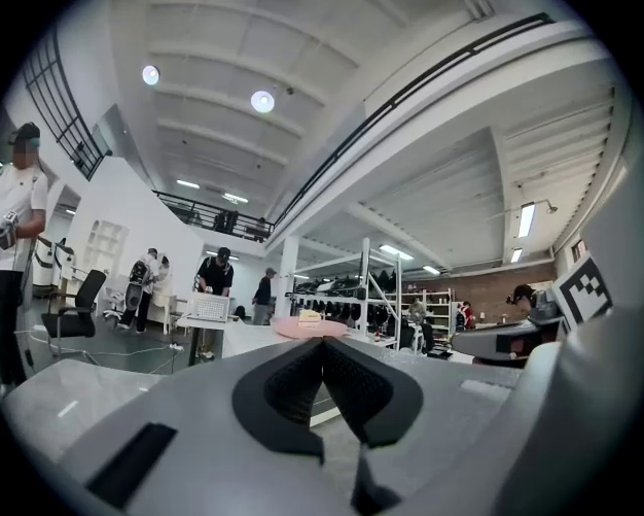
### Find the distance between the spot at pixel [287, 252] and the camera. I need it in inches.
121.2 inches

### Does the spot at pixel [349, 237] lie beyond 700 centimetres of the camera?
no

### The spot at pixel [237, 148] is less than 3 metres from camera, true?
no

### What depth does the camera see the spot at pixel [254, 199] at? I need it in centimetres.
709.6 centimetres

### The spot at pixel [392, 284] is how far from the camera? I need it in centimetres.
171.9 centimetres

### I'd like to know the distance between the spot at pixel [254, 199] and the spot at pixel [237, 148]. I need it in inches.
111.4 inches

